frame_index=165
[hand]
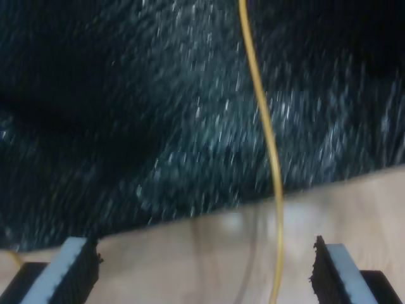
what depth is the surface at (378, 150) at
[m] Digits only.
0.325
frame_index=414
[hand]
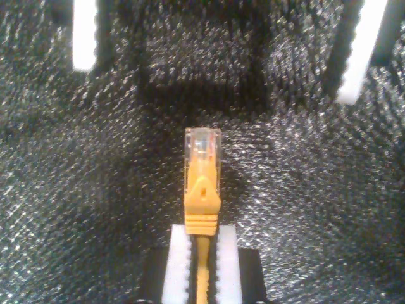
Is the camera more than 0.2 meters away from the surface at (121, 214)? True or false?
true
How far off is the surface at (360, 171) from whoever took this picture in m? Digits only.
0.366
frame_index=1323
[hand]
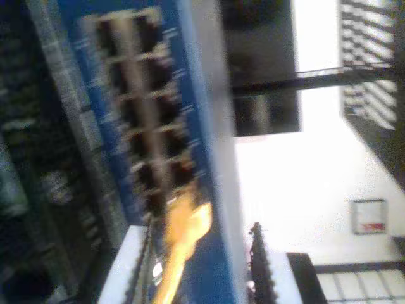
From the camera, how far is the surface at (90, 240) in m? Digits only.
0.161
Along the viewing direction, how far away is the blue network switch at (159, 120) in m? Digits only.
0.148
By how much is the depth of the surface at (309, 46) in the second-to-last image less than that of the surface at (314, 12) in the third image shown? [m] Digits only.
2.366
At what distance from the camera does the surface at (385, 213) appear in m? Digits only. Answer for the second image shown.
0.362
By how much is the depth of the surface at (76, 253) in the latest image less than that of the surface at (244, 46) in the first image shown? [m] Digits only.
0.181
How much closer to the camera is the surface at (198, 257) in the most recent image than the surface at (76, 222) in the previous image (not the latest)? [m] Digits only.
0.187
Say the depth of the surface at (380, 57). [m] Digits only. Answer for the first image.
0.334
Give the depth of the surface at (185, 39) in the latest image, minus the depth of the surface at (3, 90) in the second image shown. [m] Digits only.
-0.237
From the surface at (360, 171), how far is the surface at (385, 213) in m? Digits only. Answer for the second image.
0.045
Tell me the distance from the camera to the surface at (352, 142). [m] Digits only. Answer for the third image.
3.818
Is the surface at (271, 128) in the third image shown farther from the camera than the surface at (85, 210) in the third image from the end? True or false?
true
